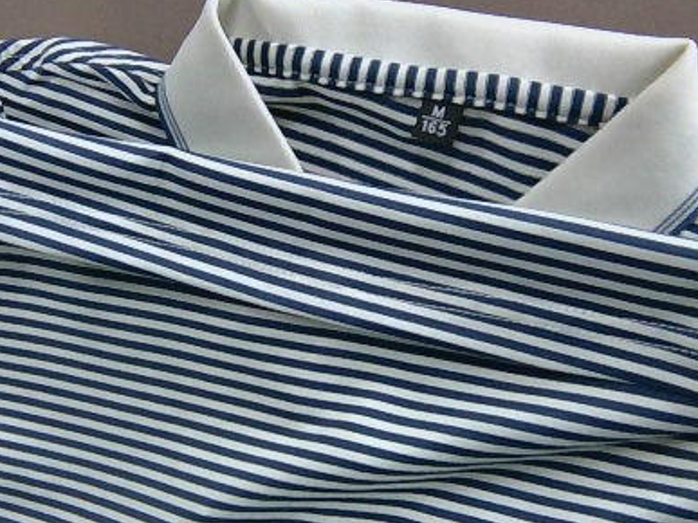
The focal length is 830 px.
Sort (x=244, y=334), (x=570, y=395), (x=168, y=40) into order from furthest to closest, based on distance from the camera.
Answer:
(x=168, y=40) → (x=244, y=334) → (x=570, y=395)

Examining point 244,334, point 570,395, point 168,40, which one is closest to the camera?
point 570,395

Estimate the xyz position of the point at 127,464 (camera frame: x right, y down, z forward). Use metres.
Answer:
(-0.080, 0.074, 0.296)

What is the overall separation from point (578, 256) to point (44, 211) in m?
0.19

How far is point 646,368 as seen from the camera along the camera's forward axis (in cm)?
26.3

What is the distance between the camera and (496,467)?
275 mm

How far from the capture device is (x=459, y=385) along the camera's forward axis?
0.27 metres

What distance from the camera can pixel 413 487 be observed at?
0.28 m

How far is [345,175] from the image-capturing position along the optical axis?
299 mm

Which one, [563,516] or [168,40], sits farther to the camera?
[168,40]

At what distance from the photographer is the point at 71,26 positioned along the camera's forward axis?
32.4cm

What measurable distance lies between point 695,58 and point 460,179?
0.08 metres

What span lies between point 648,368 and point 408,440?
0.08 meters

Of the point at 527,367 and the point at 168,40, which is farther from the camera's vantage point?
the point at 168,40

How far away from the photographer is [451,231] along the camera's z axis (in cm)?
27.2

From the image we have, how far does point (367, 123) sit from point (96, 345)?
0.13 m

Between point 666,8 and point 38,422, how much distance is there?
26.3 centimetres

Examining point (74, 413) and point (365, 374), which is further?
point (74, 413)

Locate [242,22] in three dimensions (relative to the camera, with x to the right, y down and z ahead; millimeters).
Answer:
(-38, -85, 299)

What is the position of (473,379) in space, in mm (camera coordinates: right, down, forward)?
(41, 39, 273)

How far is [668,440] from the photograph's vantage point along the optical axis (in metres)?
0.26

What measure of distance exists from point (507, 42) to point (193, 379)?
0.16 m

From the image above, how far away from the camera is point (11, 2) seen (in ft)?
1.09
